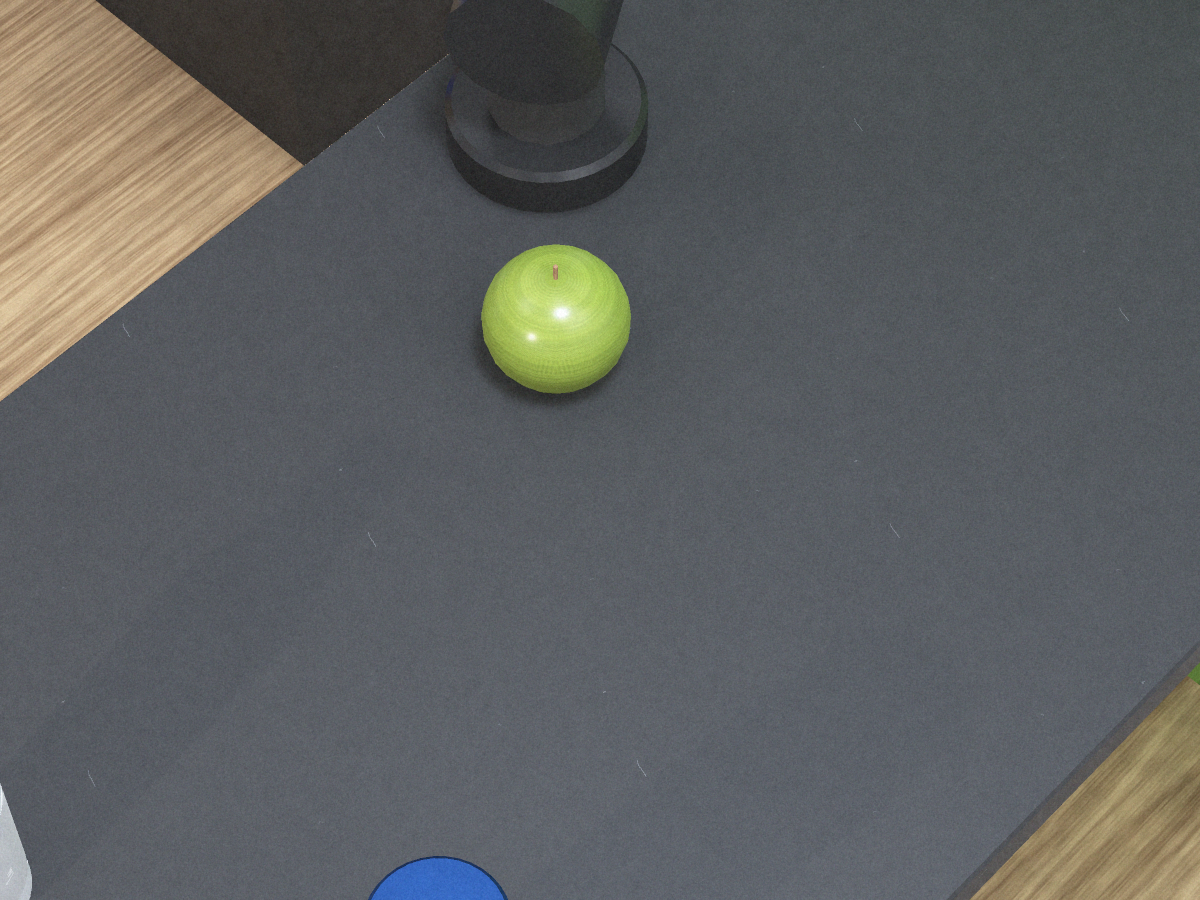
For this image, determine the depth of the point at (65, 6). 2.90 m
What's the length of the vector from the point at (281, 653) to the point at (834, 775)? 0.29 m
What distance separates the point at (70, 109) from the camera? 2.83 m
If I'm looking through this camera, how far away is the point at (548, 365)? 1.59 m
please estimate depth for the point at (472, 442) 1.62 m
